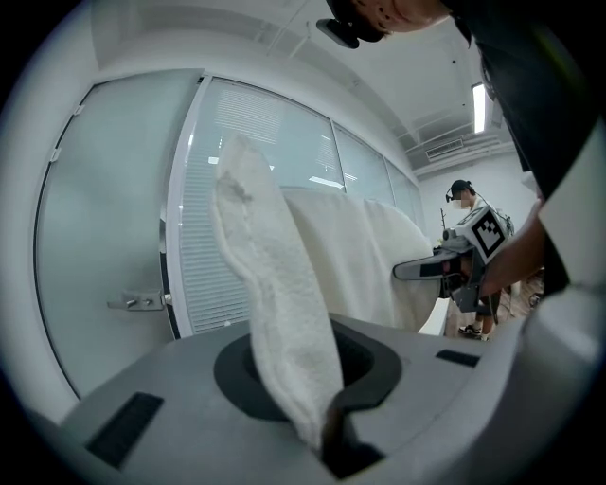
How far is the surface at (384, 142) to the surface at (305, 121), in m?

1.919 meters

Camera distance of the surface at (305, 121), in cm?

98.2 centimeters

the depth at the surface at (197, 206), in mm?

543 millimeters

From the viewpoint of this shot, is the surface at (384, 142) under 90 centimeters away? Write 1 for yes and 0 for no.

0

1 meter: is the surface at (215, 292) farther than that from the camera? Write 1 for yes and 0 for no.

0

